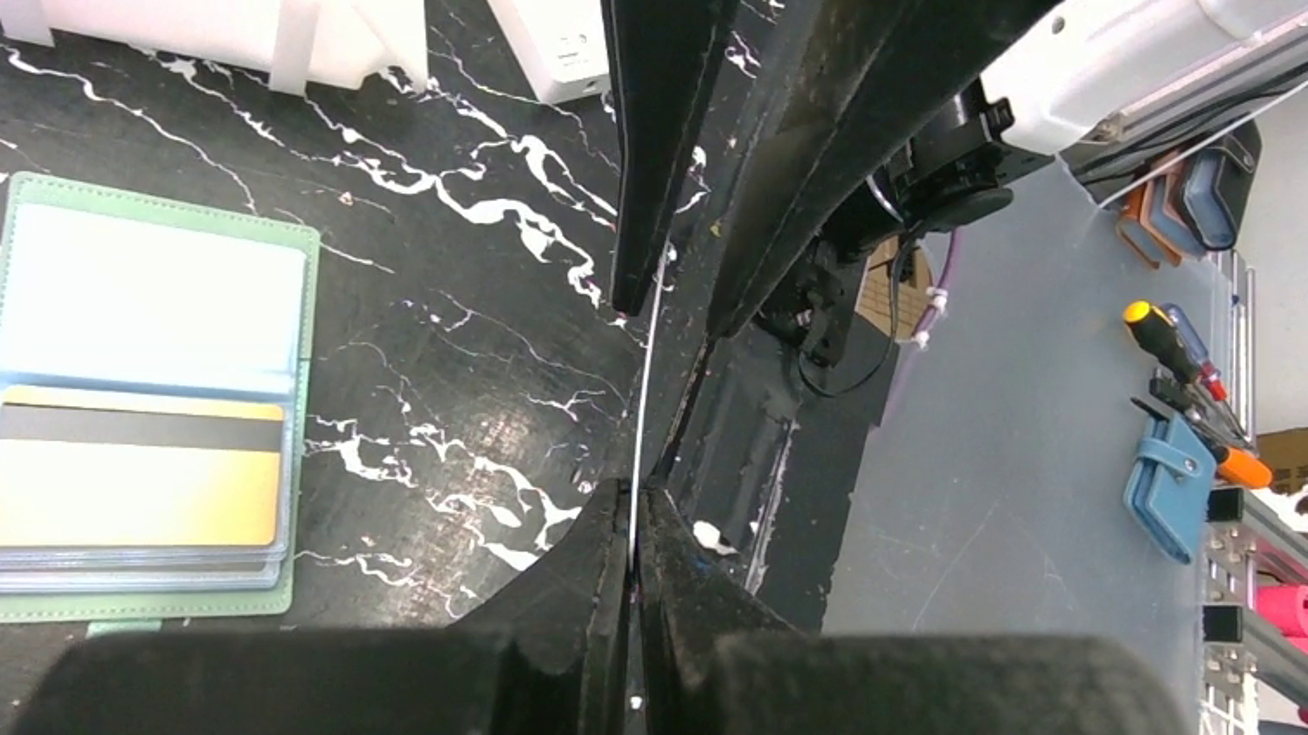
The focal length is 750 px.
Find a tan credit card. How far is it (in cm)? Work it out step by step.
Position in the image: (115, 469)
Endpoints: (125, 544), (136, 394)
Span in pixels = √((136 − 125)² + (544 − 394)²) = 150 px
Actual span ≈ 5.3 cm
Depth = focal length × actual span ÷ span in pixels = 750 × 5.3 ÷ 150 = 26.5 cm
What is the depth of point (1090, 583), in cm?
54.6
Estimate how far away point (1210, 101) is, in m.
0.594
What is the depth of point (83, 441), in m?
0.255
